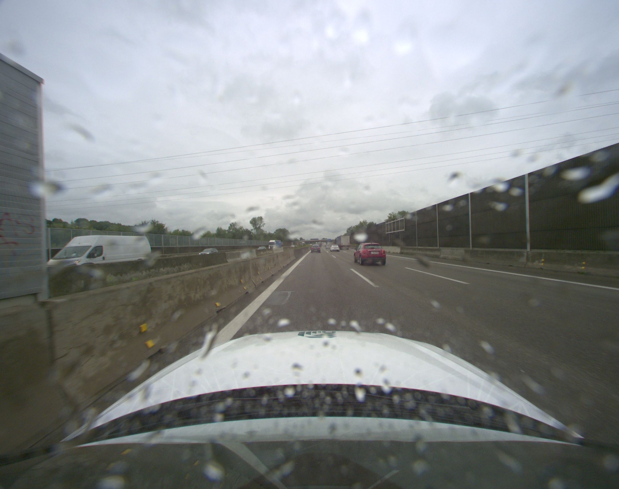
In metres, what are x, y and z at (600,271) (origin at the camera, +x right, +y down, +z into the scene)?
(13.10, 1.27, 10.58)

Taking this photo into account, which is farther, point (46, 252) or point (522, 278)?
point (522, 278)

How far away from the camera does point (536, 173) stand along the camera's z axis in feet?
50.6

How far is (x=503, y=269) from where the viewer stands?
490 inches

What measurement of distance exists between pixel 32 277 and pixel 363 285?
7.96 metres

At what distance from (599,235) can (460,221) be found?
11.8 metres

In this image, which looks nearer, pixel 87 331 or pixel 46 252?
pixel 87 331

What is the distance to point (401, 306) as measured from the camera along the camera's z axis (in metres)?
5.53

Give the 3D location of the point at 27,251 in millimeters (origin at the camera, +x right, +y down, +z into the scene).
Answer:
(-5099, 146, 4122)

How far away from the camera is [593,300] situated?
5855 millimetres

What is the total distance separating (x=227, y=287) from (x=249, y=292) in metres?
1.32

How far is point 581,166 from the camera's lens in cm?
1280

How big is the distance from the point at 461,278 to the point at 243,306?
8814 mm

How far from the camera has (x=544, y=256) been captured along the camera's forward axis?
43.7ft

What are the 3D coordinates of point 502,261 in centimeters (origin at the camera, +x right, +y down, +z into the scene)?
(1319, 124, 1621)

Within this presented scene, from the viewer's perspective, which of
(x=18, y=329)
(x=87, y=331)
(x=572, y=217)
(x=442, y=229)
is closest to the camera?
(x=18, y=329)

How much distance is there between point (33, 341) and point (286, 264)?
14.5 meters

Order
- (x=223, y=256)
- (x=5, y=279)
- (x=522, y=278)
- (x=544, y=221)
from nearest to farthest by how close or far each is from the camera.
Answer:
1. (x=5, y=279)
2. (x=522, y=278)
3. (x=544, y=221)
4. (x=223, y=256)

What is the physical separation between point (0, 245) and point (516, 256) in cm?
2164

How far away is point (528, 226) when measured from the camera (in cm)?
1618

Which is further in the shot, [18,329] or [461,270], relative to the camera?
[461,270]

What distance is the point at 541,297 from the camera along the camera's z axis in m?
6.20

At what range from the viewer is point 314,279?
965 cm
